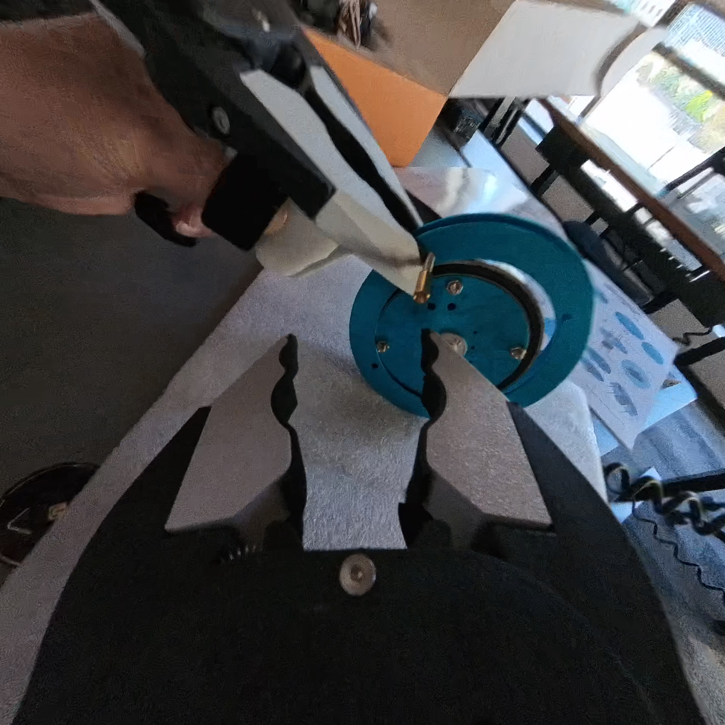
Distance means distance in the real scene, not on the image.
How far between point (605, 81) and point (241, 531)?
2.187 feet

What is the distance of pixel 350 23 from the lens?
0.314 m

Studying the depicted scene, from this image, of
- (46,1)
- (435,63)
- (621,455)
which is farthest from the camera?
(621,455)

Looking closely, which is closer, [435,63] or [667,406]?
[435,63]

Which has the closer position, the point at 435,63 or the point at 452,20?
the point at 435,63

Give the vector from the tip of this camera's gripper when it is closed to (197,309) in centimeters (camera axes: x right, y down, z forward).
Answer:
(-9.4, -1.8, 2.3)

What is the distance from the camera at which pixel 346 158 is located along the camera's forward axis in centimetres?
13.7

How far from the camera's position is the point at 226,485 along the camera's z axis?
69 millimetres

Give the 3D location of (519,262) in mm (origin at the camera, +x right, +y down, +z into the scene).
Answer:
(69, -44, 133)

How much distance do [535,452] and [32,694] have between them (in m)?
0.098

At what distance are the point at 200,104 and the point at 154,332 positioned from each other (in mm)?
112

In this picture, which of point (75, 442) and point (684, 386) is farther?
point (684, 386)

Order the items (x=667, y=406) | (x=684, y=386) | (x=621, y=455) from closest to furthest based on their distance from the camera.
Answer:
(x=667, y=406) < (x=684, y=386) < (x=621, y=455)

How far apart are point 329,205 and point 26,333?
0.482ft

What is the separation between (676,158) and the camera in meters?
2.518

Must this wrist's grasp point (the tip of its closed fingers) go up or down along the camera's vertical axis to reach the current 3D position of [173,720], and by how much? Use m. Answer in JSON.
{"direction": "down", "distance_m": 0.057}

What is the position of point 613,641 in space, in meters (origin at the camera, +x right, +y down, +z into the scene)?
(0.038, 0.042, 0.046)

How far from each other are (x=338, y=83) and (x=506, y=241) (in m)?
0.107

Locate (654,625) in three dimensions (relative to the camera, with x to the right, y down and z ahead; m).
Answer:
(0.046, 0.041, 0.048)

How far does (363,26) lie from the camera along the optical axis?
382 mm

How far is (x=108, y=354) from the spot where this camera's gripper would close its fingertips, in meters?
0.120

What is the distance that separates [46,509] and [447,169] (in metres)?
0.541

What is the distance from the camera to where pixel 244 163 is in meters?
0.106

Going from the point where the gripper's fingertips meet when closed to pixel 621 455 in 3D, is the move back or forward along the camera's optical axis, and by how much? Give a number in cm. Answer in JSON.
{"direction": "forward", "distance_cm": 138.3}

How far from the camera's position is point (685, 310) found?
224.4 cm

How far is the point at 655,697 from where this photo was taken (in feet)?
0.135

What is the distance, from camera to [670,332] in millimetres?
2394
